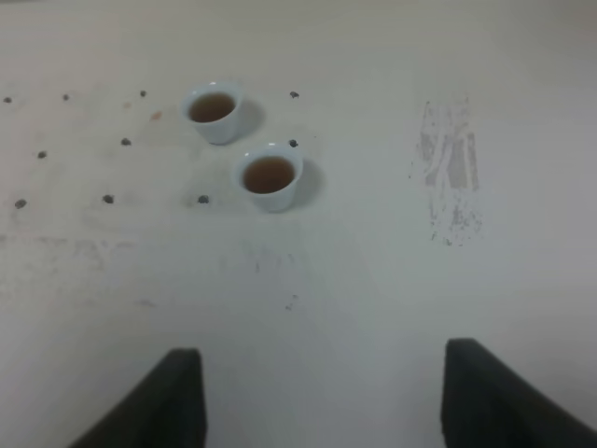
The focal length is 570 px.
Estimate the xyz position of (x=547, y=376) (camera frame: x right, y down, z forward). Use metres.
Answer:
(0.042, 0.026, 0.099)

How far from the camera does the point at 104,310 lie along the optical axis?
1.433 feet

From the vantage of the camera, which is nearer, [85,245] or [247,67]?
[85,245]

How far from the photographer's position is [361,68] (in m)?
0.59

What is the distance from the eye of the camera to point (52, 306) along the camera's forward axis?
44.3cm

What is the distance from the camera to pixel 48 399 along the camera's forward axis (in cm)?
39.6

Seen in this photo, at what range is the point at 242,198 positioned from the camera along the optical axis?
49.3cm

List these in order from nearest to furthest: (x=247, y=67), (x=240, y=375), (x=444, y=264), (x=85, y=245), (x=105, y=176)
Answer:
(x=240, y=375), (x=444, y=264), (x=85, y=245), (x=105, y=176), (x=247, y=67)

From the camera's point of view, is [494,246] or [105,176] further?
[105,176]

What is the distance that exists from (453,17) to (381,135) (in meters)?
0.20

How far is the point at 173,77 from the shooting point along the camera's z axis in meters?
0.61

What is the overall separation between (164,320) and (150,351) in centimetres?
2.5

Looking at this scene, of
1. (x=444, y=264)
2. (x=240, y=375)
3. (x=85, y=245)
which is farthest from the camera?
(x=85, y=245)

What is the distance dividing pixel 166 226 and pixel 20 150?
0.622 ft

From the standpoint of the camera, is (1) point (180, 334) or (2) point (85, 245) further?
(2) point (85, 245)

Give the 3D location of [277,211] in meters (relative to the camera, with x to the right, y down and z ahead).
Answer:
(-0.020, -0.012, 0.479)

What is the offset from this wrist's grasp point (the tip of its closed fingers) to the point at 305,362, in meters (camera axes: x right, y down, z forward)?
(0.001, 0.065, 0.274)

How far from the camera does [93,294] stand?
1.465ft

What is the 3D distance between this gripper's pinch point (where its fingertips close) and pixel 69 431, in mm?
50

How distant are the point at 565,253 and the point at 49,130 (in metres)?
0.48

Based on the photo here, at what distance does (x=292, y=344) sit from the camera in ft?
1.32

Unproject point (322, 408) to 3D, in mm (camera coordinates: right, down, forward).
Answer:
(14, 120, 374)

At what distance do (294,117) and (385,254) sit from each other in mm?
182

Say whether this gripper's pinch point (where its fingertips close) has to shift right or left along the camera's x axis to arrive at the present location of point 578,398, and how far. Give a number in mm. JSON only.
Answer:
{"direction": "right", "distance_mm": 41}

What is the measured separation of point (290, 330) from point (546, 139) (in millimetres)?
284

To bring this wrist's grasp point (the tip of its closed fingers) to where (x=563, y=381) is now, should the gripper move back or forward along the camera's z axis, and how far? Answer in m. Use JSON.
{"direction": "back", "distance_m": 0.025}

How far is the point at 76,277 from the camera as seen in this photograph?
0.46 m
